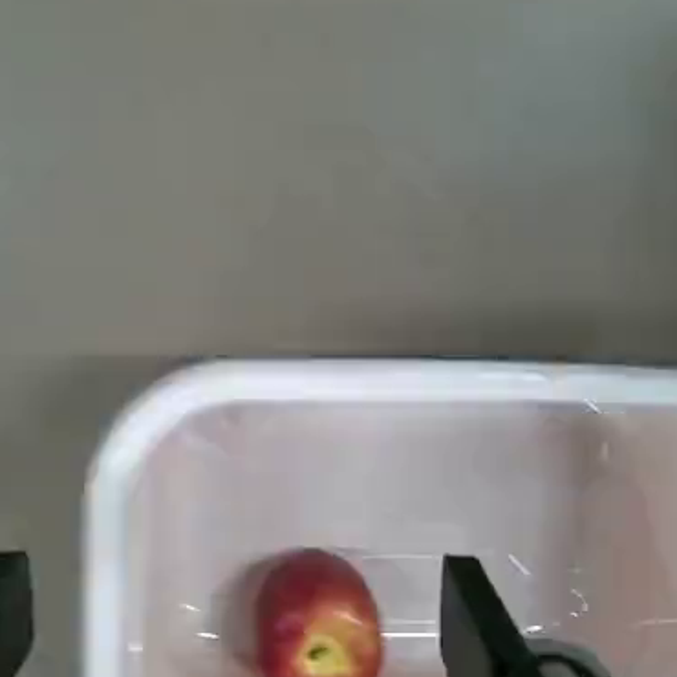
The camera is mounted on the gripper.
### Move the jaws to point at the apple: how far each way?
Right by 26 millimeters and down by 127 millimeters.

### From the fingertips, how far forward (along the gripper axis) is the apple?
206 millimeters.

